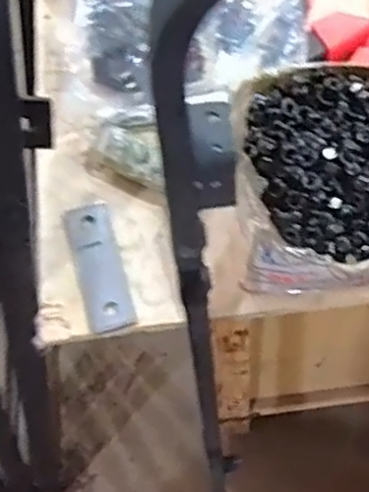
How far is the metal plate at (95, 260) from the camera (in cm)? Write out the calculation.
Endpoints: (83, 206), (115, 330)
Actual span ~ 9.5 cm
Span in the image = sqrt((115 - 83)**2 + (330 - 206)**2) = 128 px
Focal length ~ 700 px
Depth = focal length * actual span / span in the image = 700 * 9.5 / 128 = 52.0 cm
